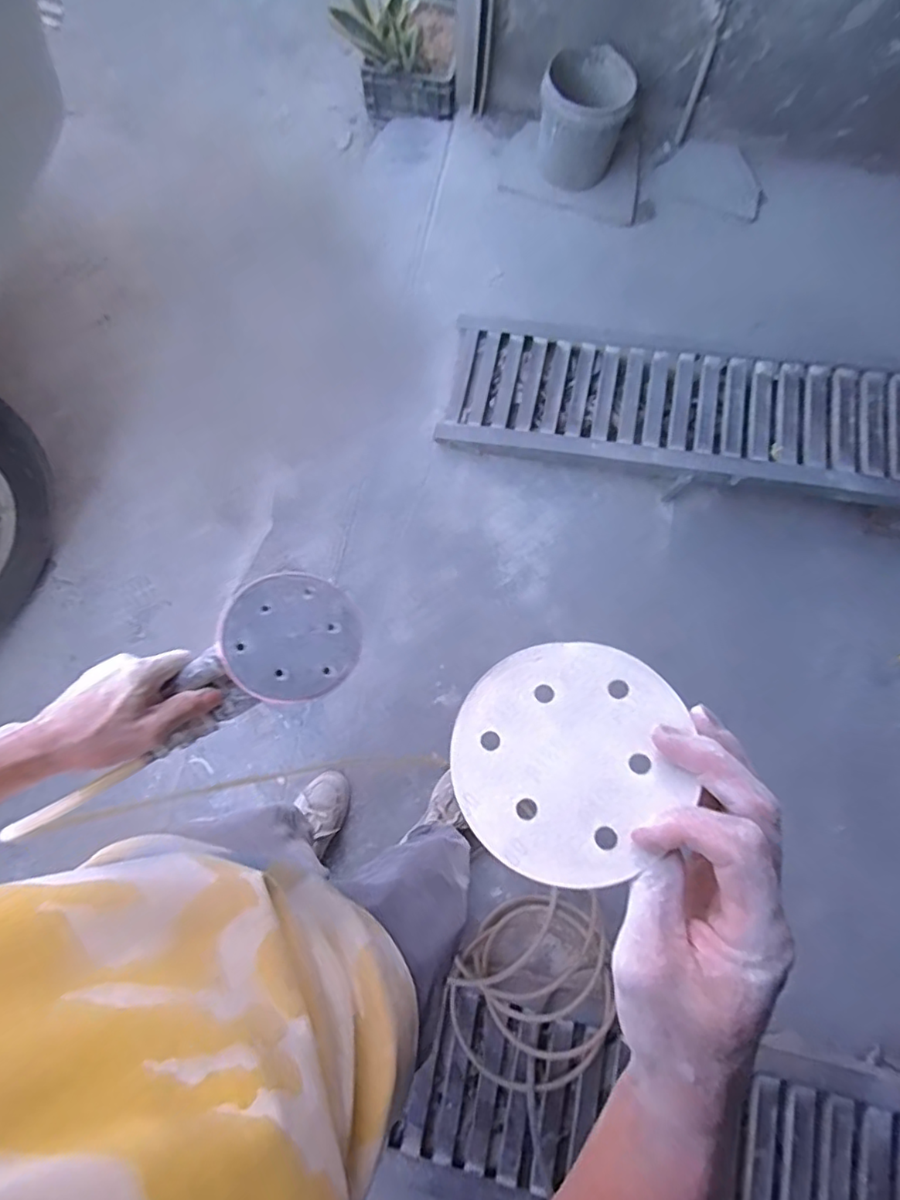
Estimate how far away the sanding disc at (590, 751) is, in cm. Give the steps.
Endpoints: (451, 782), (698, 783)
True size ~ 12.3 cm
Apparent size = sqrt((698 - 451)**2 + (783 - 782)**2) = 247 px
Focal length ~ 570 px
Distance = focal length * true size / apparent size = 570 * 12.3 / 247 = 28.4 cm
